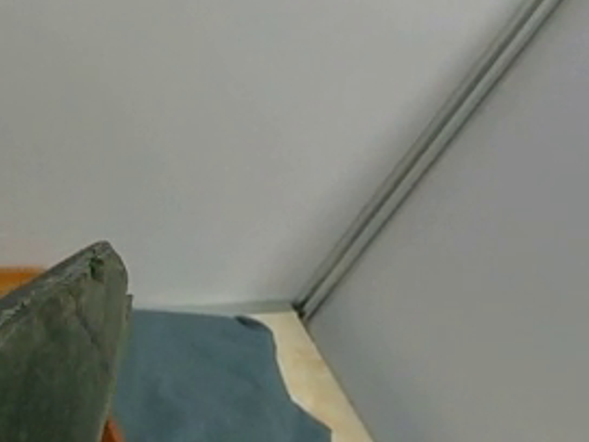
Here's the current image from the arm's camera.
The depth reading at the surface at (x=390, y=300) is 111.3 centimetres.
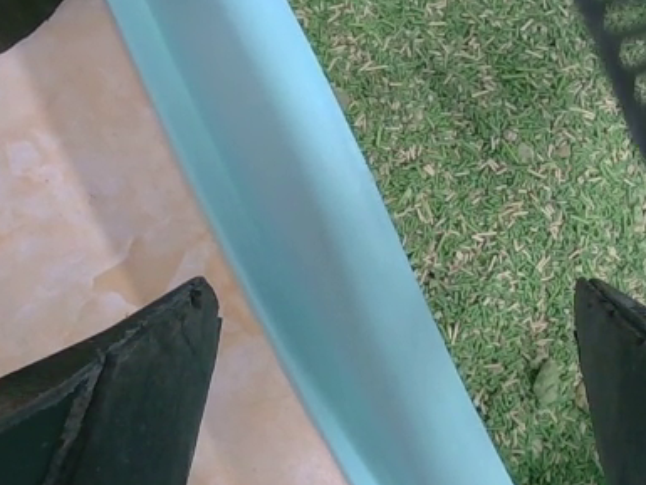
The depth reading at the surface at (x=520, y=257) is 31.5 centimetres.
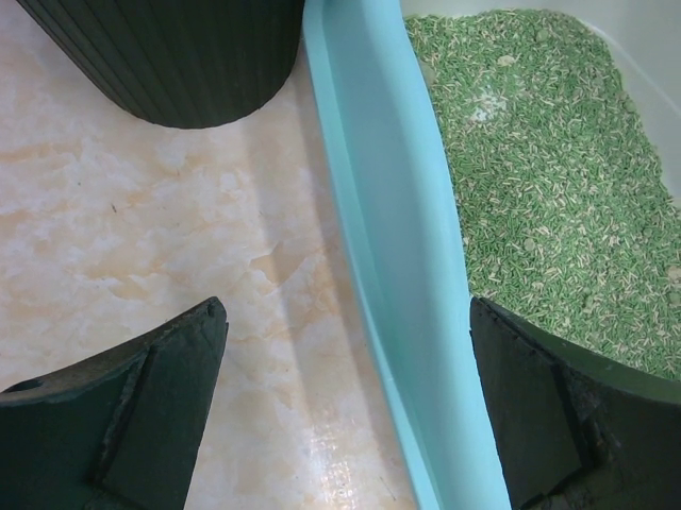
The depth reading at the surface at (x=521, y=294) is 32.5 centimetres.
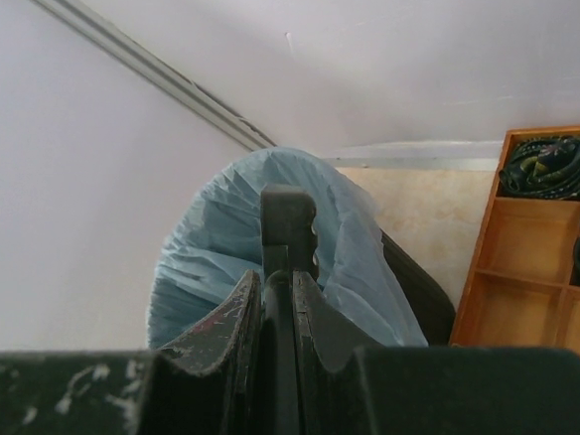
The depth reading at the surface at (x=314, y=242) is 18.4 centimetres.
